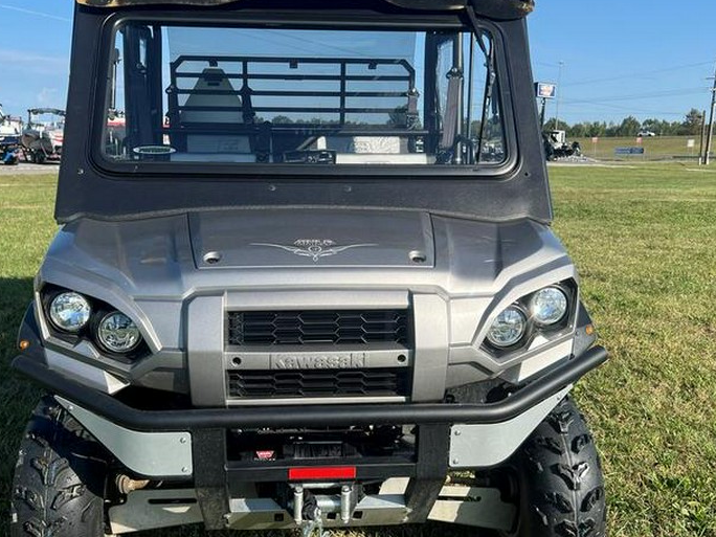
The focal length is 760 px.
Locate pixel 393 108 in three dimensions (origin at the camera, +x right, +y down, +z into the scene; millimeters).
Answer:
(156, -720, 3439)

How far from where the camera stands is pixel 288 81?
3361 mm

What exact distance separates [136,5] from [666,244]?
385 inches

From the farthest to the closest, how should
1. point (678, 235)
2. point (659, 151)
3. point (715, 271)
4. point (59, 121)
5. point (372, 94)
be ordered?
point (659, 151) → point (59, 121) → point (678, 235) → point (715, 271) → point (372, 94)

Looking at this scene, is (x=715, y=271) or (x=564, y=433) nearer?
(x=564, y=433)

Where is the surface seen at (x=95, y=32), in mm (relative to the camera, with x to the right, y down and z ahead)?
(-1049, -942, 3006)

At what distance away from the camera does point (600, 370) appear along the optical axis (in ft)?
17.5

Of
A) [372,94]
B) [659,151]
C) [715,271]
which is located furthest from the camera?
[659,151]

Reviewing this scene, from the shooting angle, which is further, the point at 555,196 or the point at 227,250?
the point at 555,196

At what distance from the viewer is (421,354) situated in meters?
2.24

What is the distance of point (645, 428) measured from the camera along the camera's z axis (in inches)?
171

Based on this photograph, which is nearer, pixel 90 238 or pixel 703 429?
pixel 90 238

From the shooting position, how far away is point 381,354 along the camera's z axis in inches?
88.8

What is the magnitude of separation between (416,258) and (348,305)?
0.31 meters

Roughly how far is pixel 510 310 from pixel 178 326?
1.04 m

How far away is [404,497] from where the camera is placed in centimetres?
248

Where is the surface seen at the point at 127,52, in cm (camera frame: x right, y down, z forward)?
(-95, -89, 309)

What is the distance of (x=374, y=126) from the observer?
3.35 meters

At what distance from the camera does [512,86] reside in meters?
3.13

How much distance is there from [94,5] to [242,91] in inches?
27.7

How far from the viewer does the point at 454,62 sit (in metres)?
3.25

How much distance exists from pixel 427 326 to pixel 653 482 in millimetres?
2103

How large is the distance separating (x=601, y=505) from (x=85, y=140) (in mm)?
2346
